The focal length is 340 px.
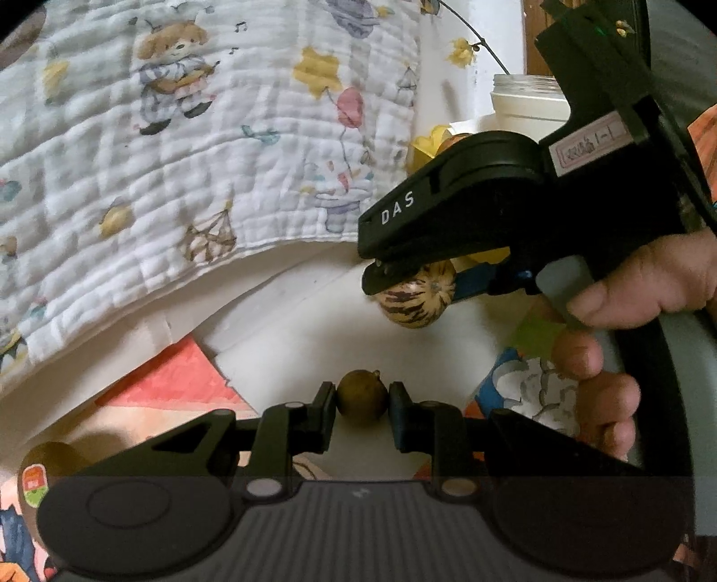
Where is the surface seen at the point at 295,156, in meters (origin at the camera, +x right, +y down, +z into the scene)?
(-0.035, -0.082, 0.161)

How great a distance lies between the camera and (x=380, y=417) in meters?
0.153

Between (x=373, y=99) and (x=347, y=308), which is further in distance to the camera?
(x=347, y=308)

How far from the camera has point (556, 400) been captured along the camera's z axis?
0.159 metres

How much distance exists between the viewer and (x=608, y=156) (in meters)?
0.063

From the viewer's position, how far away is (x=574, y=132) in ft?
0.239

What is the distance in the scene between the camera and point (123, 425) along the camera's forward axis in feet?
0.495

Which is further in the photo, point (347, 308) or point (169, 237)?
point (347, 308)

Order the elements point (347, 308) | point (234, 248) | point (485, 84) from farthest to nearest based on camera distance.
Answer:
1. point (485, 84)
2. point (347, 308)
3. point (234, 248)

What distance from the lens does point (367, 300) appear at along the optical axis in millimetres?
245

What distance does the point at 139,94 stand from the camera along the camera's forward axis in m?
0.095

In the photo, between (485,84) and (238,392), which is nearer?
(238,392)

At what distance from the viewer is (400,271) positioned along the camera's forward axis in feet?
0.530

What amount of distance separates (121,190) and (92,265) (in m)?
0.035

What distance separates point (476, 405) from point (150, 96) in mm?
218

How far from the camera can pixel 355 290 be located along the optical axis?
25.4 cm

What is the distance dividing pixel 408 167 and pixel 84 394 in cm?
25.9

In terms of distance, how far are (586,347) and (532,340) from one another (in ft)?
0.356

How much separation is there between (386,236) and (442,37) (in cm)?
28.7

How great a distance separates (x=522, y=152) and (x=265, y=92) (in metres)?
0.124

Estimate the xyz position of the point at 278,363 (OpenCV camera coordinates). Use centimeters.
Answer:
(-5.2, 3.3, 20.0)

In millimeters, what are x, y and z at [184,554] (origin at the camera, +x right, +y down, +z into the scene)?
(-26, 36, 34)

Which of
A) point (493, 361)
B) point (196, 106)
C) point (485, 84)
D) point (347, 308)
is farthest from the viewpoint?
point (485, 84)
